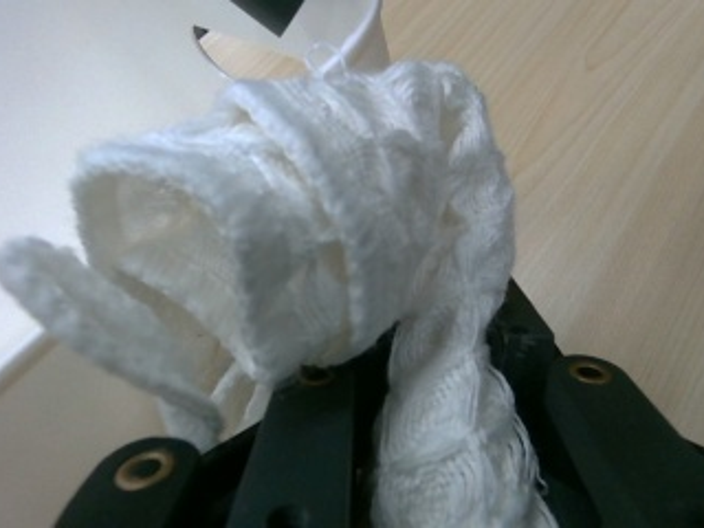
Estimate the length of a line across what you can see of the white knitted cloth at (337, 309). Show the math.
Physical span ≈ 6.6 cm
Opposite edges: (68, 344), (503, 289)
Apparent span = √((503 − 68)² + (344 − 289)²) = 438 px
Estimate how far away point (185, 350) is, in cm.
7.9
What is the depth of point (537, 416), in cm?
7.4
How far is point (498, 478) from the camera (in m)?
0.063
